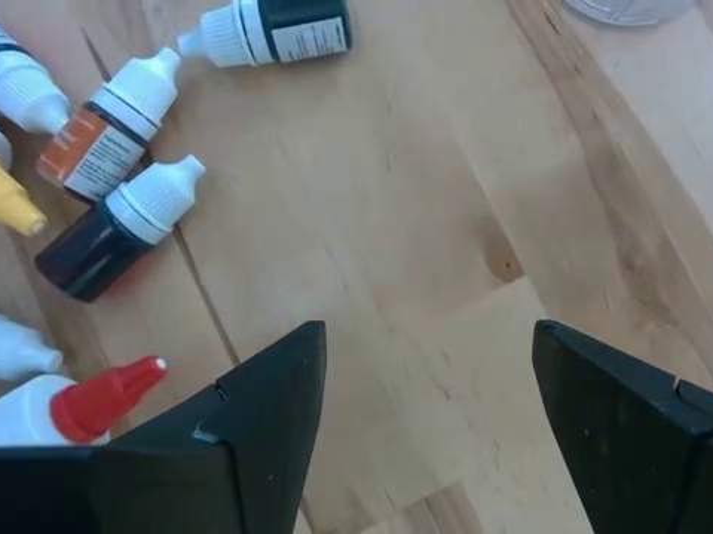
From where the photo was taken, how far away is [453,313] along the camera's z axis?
0.459 ft

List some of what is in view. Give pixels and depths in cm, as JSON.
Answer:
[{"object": "orange-labelled bottle", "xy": [107, 125], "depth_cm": 13.2}, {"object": "white cap", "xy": [158, 196], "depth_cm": 13.3}, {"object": "red-tipped bottle", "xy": [48, 413], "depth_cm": 12.0}]

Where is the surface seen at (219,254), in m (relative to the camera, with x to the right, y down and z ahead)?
(-0.040, -0.004, 0.146)

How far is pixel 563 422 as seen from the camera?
9.0cm

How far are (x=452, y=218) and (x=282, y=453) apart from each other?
0.088 m

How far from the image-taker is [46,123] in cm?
13.9

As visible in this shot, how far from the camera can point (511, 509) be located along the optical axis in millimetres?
134

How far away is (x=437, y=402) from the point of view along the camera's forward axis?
0.138 m

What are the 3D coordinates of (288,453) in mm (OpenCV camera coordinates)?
(-11, 30, 80)

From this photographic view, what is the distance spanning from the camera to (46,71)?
144 millimetres

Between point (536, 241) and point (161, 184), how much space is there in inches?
4.21

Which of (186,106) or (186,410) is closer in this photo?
(186,410)

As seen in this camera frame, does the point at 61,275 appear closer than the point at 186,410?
No

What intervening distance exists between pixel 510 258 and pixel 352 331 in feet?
0.168

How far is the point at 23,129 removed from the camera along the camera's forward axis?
150 mm

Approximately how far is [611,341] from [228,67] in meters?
0.142

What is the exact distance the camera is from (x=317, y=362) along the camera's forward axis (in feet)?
0.312
